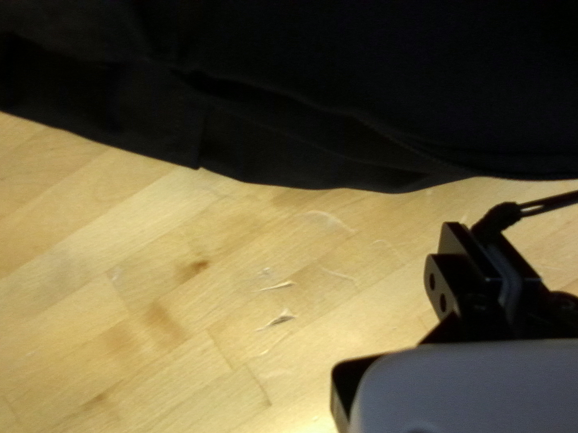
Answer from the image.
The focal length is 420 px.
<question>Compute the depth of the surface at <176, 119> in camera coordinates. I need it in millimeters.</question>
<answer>about 225 mm</answer>
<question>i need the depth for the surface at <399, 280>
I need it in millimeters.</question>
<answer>about 232 mm</answer>
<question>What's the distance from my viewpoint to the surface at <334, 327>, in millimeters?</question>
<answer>about 234 mm</answer>
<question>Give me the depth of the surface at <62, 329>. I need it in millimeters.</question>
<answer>about 241 mm</answer>
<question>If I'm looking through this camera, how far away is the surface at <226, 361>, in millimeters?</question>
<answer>about 237 mm</answer>
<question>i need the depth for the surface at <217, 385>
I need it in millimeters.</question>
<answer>about 238 mm</answer>
